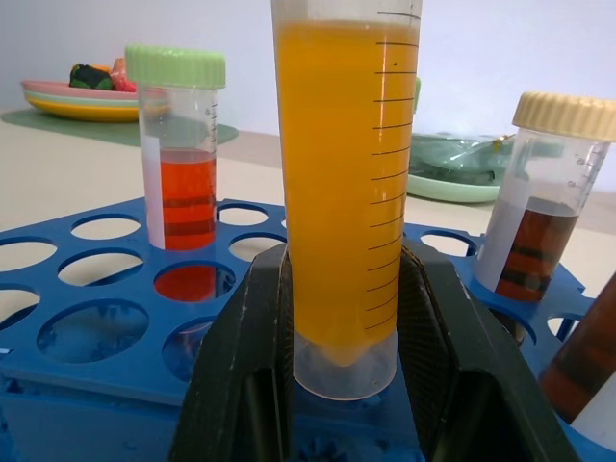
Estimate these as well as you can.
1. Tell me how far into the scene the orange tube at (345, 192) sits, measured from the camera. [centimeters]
The depth is 7.3 cm.
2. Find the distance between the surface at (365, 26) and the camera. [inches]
I'd estimate 2.6 in.
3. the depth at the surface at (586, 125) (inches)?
Roughly 5.2 in from the viewpoint.
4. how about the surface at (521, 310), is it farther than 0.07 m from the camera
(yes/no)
yes
